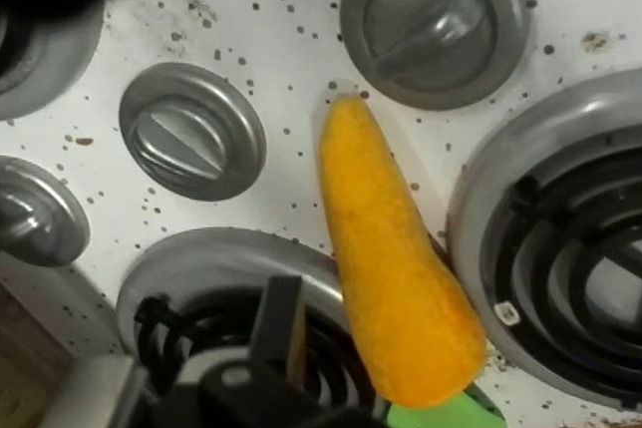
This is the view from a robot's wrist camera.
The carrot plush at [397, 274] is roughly 0.03 m across.
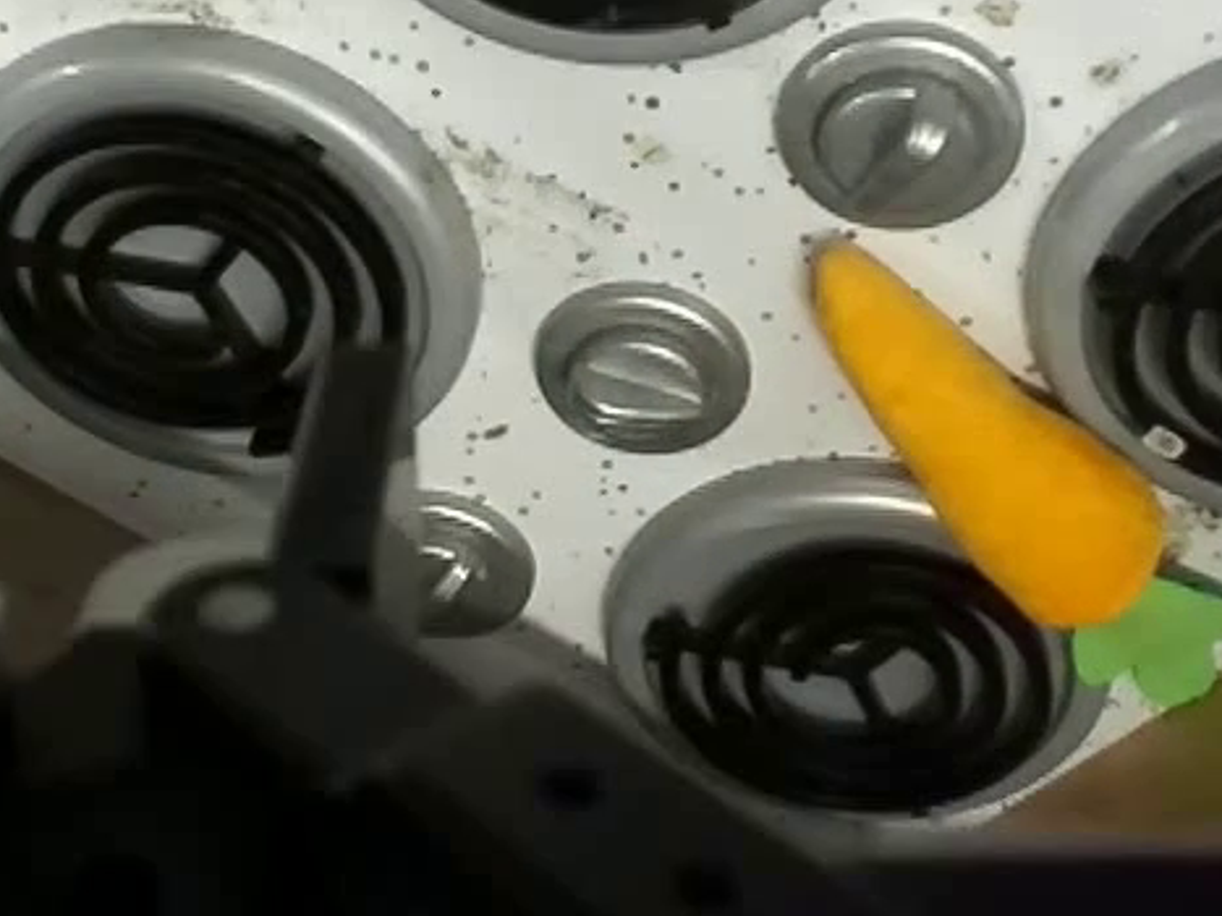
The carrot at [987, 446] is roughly 0.04 m across.
